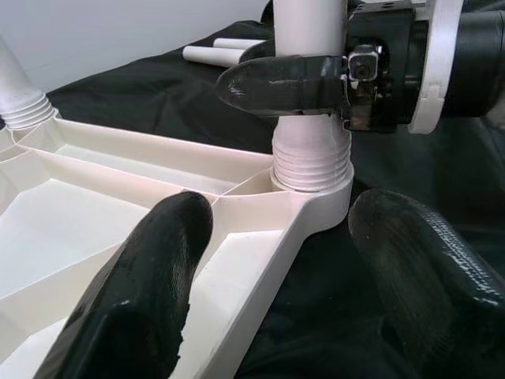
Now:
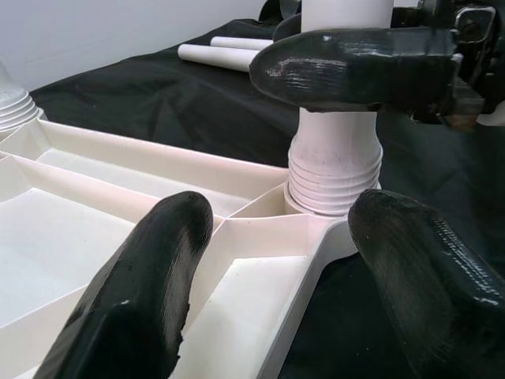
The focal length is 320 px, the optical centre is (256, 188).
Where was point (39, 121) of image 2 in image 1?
[55, 119]
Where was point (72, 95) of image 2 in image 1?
[85, 96]
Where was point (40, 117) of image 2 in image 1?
[56, 116]
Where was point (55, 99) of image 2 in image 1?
[70, 99]
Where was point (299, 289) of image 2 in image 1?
[280, 254]
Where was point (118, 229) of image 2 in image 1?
[127, 211]
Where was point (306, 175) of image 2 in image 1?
[287, 158]
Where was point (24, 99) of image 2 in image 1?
[41, 100]
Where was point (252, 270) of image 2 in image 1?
[243, 242]
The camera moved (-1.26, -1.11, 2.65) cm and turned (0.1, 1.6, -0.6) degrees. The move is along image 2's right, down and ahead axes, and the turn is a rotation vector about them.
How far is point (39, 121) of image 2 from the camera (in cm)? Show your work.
Match in image 1: (55, 119)
Lens distortion: small
With the camera's turn undone = (55, 119) rotated by (-0.1, -1.6, 0.6) degrees = (43, 116)
Shift in y = 116 - 121 = -5 px, too small to triangulate
Depth ≈ 30.4 cm
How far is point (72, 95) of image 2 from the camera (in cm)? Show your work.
Match in image 1: (85, 96)
Lens distortion: small
With the camera's turn undone = (85, 96) rotated by (-0.1, -1.6, 0.6) degrees = (74, 93)
Shift in x = 74 - 72 = 2 px, too small to triangulate
Depth ≈ 45.0 cm
